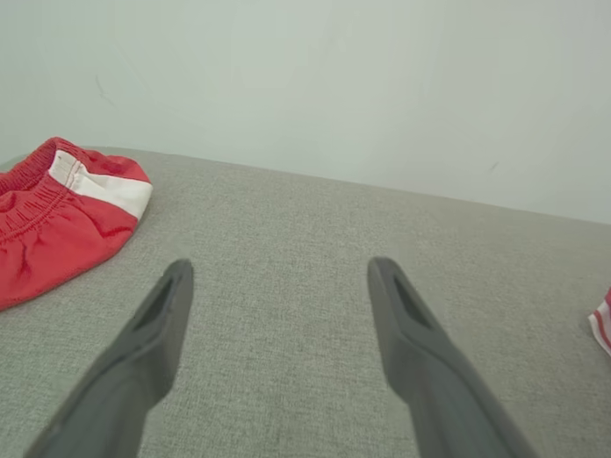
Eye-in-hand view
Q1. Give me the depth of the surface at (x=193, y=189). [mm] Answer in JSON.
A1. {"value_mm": 390}

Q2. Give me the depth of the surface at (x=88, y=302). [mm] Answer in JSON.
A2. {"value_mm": 244}

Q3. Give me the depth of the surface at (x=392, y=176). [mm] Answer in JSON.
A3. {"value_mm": 649}

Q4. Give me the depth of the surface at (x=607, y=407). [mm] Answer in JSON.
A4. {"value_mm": 237}

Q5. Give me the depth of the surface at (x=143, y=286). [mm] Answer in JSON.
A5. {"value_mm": 262}

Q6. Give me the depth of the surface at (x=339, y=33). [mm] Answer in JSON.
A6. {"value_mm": 566}

